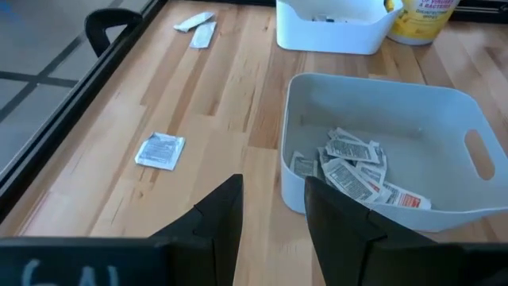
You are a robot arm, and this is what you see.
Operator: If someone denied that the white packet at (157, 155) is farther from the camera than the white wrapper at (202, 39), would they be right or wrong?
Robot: right
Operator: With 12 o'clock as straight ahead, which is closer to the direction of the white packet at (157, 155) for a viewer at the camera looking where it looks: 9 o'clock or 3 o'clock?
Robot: 9 o'clock
